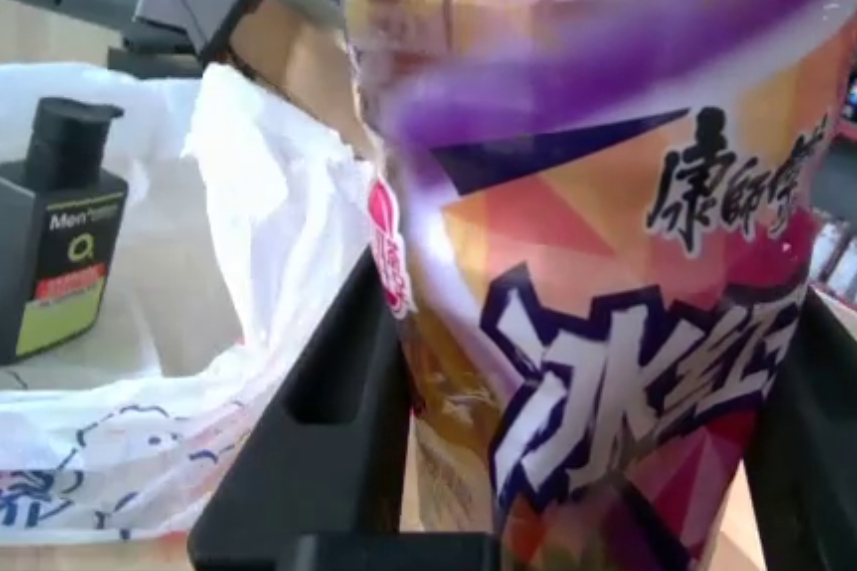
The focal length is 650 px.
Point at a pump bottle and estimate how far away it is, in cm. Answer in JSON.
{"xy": [34, 233], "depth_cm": 30.3}
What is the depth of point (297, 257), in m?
0.259
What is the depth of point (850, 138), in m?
1.769
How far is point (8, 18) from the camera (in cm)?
68.6
